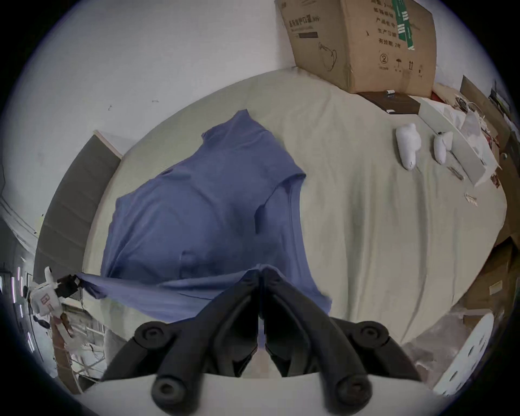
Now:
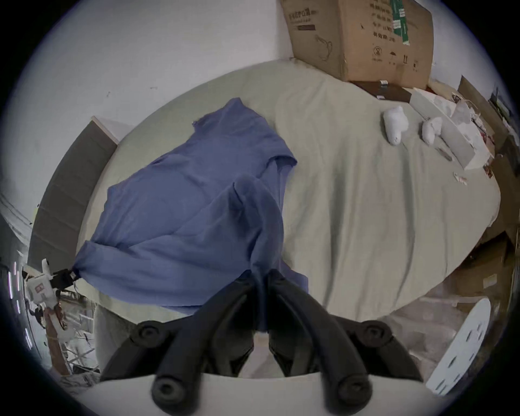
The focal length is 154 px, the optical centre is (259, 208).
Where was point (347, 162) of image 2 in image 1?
[362, 190]
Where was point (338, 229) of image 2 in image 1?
[353, 264]
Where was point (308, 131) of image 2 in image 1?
[320, 153]
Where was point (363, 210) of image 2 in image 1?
[378, 244]
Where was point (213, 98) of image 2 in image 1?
[217, 111]
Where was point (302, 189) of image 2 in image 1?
[318, 222]
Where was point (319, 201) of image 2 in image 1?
[335, 236]
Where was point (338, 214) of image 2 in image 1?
[354, 249]
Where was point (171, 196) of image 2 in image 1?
[180, 225]
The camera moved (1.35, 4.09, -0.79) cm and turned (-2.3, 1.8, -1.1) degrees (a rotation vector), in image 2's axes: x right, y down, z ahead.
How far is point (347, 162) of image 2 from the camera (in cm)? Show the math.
In image 1: (362, 190)
Lens distortion: too large to triangulate
Depth ≈ 21.7 cm
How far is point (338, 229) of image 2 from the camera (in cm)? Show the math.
In image 1: (353, 264)
Lens distortion: too large to triangulate
Depth ≈ 17.8 cm
